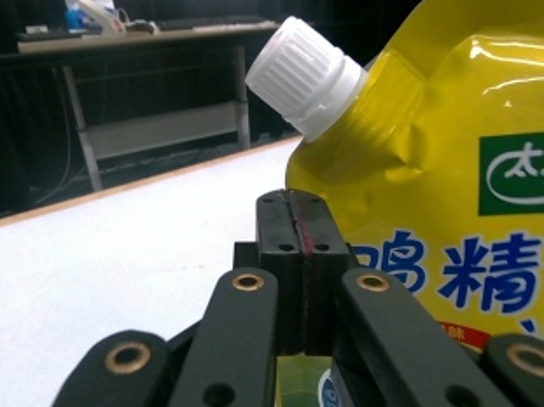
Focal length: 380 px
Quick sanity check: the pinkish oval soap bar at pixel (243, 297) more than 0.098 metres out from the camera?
no pinkish oval soap bar in this image
From the viewpoint of this shot, is the white cap at pixel (303, 75) under 0.2 metres away?
yep
